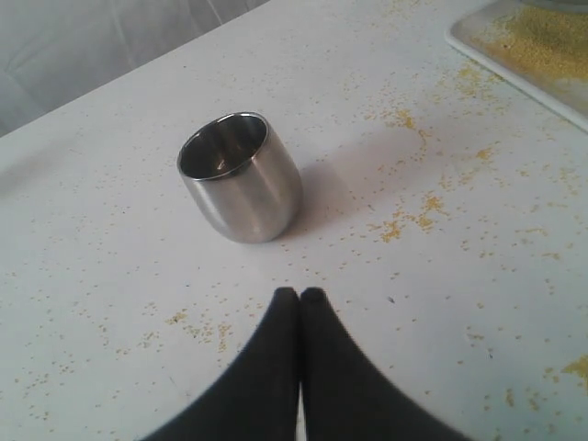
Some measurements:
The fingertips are 12.9 centimetres off the tabletop.
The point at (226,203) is 5.6 centimetres above the tabletop.
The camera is 22.9 centimetres above the tabletop.
